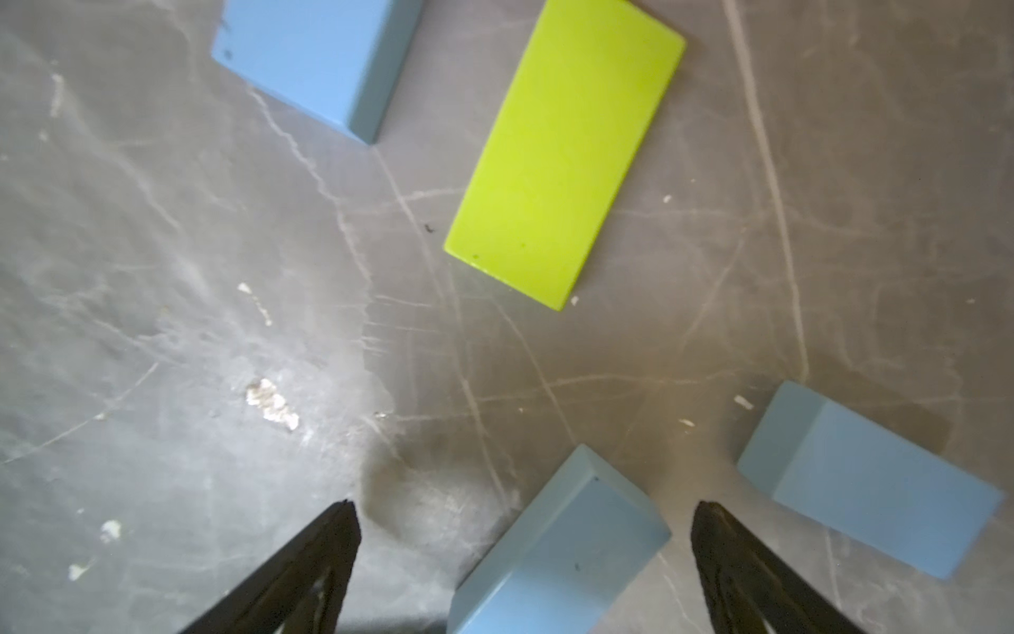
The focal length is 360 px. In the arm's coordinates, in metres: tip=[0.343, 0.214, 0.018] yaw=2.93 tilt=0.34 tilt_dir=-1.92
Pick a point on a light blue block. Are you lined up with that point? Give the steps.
Light blue block: pixel (565, 544)
Going straight down, the gripper lands at: (519, 517)
Gap right in the picture ≈ 0.012 m
Gap up in the picture ≈ -0.004 m
Picture right, in the arm's axes = (cos(yaw), sin(yaw)) = (cos(2.93), sin(2.93)) = (-0.978, 0.210)
Picture up, in the arm's axes = (-sin(yaw), cos(yaw)) = (-0.210, -0.978)
Move = gap right * picture right + gap up * picture up = 0.012 * (-0.978, 0.210) + (-0.004) * (-0.210, -0.978) = (-0.011, 0.006) m
New position = tip + move = (0.343, 0.214) + (-0.011, 0.006) = (0.332, 0.220) m
Length of the move = sqrt((-0.011)^2 + 0.006^2) = 0.013 m
Lined up (within 0.02 m)? 0.013 < 0.02, so yes
